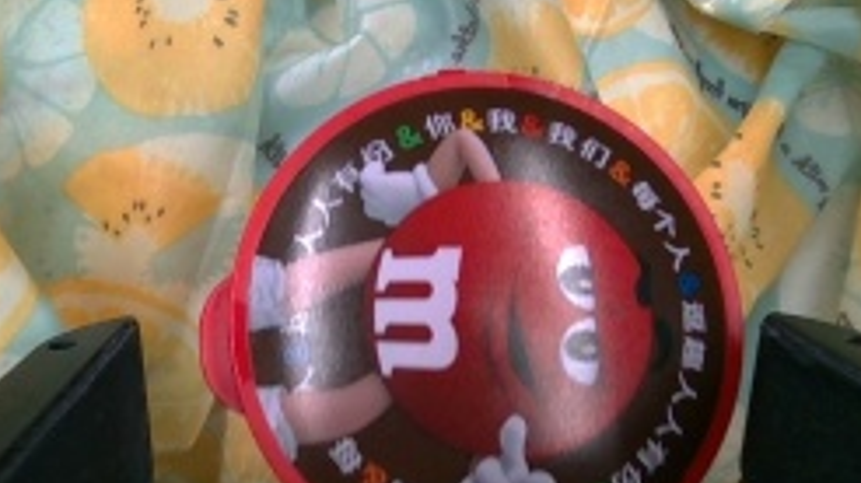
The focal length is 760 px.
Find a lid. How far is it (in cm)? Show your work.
Location: (470, 320)
Endpoints: (268, 186), (702, 475)
Size in the image = √((702 − 268)² + (475 − 186)²) = 521 px
Actual size ≈ 6.3 cm
Depth = focal length × actual size / size in the image = 760 × 6.3 / 521 = 9.2 cm
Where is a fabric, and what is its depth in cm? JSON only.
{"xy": [43, 61], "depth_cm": 15.2}
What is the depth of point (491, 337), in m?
0.09
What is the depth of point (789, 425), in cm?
8.9
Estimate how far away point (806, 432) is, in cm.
8.6
